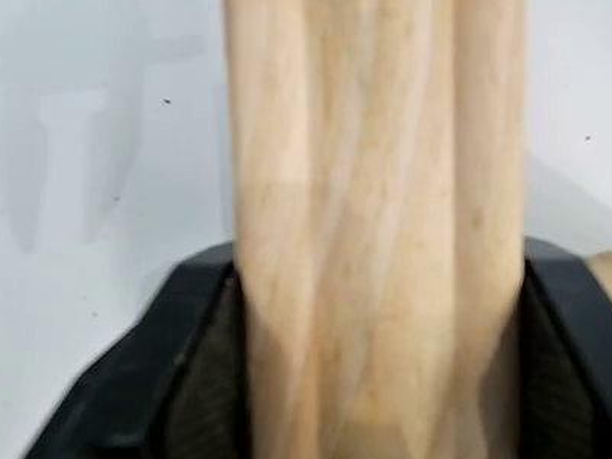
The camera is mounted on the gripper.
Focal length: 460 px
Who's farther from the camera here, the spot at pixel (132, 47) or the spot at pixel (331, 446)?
the spot at pixel (132, 47)
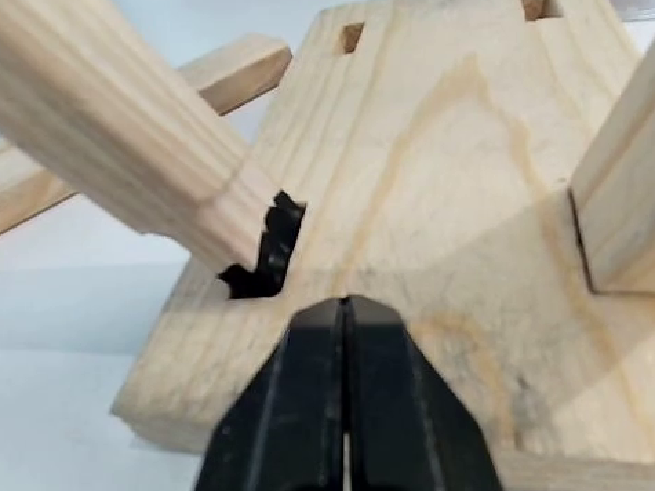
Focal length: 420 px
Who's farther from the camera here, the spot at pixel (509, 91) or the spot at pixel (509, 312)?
the spot at pixel (509, 91)
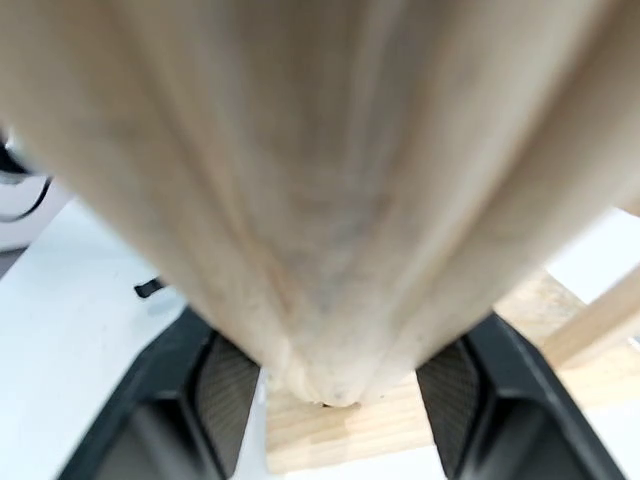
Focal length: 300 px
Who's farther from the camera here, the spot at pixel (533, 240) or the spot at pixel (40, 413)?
the spot at pixel (40, 413)
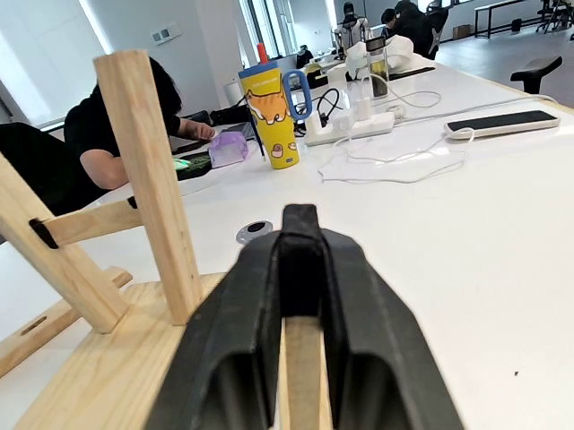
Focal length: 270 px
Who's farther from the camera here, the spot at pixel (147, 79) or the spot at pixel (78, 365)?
the spot at pixel (78, 365)
